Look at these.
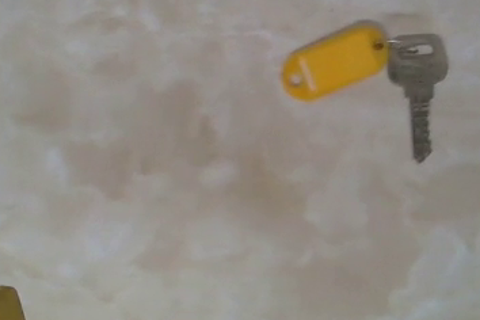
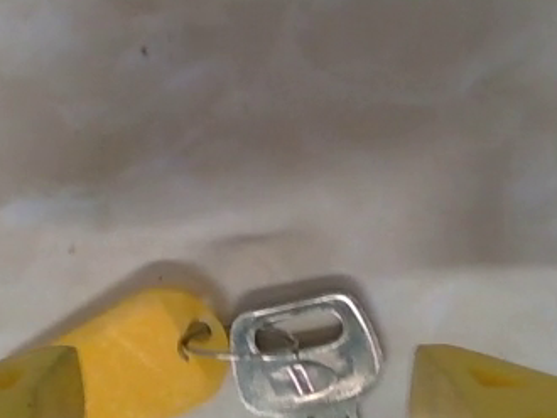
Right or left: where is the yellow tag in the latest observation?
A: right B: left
B
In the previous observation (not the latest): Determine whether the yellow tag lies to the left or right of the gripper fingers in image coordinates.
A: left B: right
B
